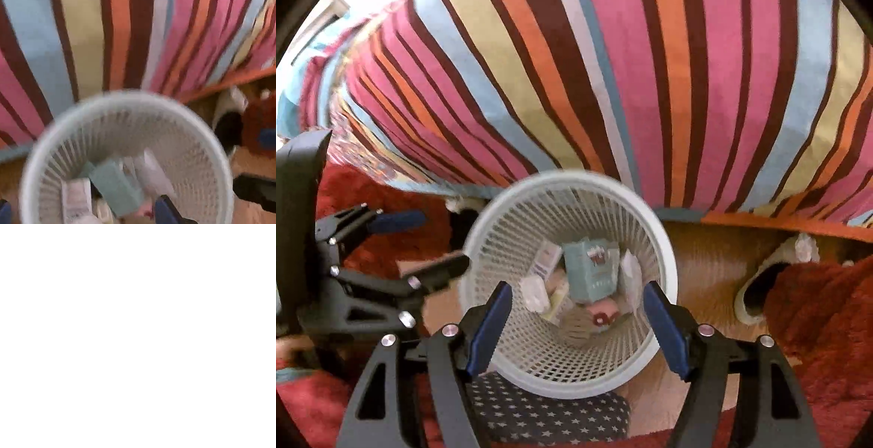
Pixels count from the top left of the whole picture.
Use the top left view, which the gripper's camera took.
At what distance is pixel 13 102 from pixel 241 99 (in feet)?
1.759

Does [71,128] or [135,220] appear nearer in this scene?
[71,128]

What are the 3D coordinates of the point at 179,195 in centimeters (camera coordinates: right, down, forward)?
(7.1, 13.0, 32.1)

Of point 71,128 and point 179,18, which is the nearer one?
point 179,18

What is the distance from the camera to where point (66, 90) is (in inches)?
8.50

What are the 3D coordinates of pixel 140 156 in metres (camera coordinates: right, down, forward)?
(0.006, 0.071, 0.343)

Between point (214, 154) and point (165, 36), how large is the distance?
15.4cm

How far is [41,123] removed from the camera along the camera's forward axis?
0.796 feet

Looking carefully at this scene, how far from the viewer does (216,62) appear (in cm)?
31.6

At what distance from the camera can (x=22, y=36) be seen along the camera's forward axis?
134mm

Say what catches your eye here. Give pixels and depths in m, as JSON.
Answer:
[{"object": "white lattice waste basket", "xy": [117, 96], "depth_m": 0.252}, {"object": "teal box", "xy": [117, 190], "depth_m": 0.296}]

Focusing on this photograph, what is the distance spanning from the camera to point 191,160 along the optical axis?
29.7cm

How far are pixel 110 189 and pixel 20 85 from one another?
200mm

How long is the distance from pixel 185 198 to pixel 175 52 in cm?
20.8

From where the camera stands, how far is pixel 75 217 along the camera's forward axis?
0.895 feet

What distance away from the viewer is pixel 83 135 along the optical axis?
0.267 meters

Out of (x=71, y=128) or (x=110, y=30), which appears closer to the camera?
(x=110, y=30)

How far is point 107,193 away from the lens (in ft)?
0.978
